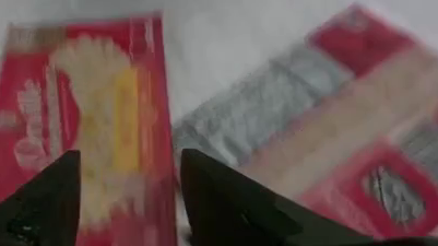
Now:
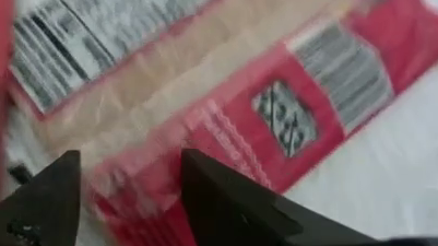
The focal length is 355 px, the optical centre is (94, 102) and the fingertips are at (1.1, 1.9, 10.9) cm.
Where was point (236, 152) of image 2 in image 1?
[354, 220]
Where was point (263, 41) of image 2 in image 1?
[365, 134]
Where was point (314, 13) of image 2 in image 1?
[406, 111]
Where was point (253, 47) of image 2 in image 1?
[357, 139]
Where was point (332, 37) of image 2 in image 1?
[425, 128]
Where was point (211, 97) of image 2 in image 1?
[327, 179]
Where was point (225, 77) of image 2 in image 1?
[336, 163]
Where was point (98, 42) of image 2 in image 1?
[234, 139]
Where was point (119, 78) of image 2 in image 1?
[253, 165]
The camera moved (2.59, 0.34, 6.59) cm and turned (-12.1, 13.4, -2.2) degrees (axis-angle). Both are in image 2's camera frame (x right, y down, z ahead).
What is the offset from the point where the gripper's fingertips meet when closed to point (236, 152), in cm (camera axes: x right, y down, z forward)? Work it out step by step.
In image 1: (354, 220)
Lens distortion: small, but the parallax is too slight for a reliable depth
Depth ≈ 11.4 cm
Right of the camera = (x − centre x) × depth ÷ focal length = (236 − 94) × 11.4 ÷ 355 = 4.6 cm
Down from the camera = (y − centre y) × depth ÷ focal length = (152 − 102) × 11.4 ÷ 355 = 1.6 cm
From the fingertips = (right, down, depth) − fingertips = (4.6, 1.6, 11.4) − (1.1, 1.9, 10.9) = (3.5, -0.3, 0.5) cm
Between the fingers? maybe
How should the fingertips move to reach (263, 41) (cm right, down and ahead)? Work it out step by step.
In image 1: (365, 134)
Lens distortion: small
Corrected for the turn = (365, 134) rotated by (12.1, -13.4, 2.2) degrees = (252, 67)
Shift in y = 67 − 41 = 26 px
Pixels from centre = 67 − 102 = -35 px
Depth = (focal length × move down − pixels from centre × move ahead) ÷ shift = (355 × 0.34 − (-35) × 6.59) ÷ 26 = (120.7 − (-230.65)) ÷ 26 = 351.35 ÷ 26 = 13.5 cm
Right of the camera = (x − centre x) × depth ÷ focal length = (263 − 94) × 13.5 ÷ 355 = 6.4 cm
Down from the camera = (y − centre y) × depth ÷ focal length = (41 − 102) × 13.5 ÷ 355 = -2.3 cm
From the fingertips = (right, down, depth) − fingertips = (6.4, -2.3, 13.5) − (1.1, 1.9, 10.9) = (5.3, -4.2, 2.6) cm
Between the fingers? no
